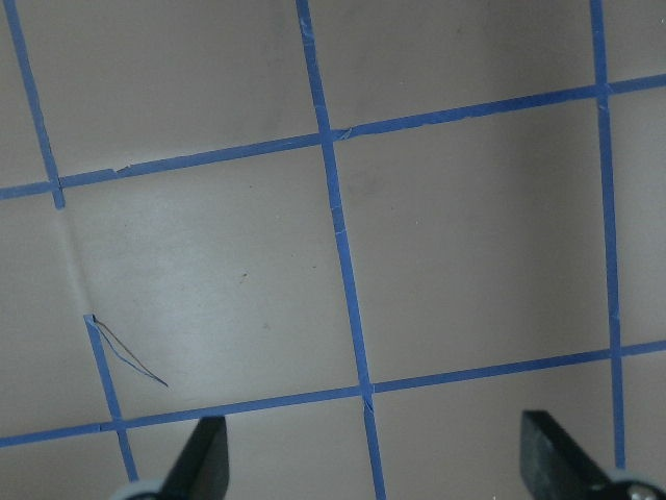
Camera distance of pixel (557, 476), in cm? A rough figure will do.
It's 12 cm away.
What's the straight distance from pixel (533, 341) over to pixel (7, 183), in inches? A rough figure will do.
20 in or so.
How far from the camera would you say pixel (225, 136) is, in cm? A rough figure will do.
Looks like 42 cm.
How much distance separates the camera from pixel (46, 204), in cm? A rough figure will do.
The depth is 43 cm.
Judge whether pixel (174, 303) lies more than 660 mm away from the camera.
no
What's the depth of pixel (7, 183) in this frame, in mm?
Somewhere near 430 mm.
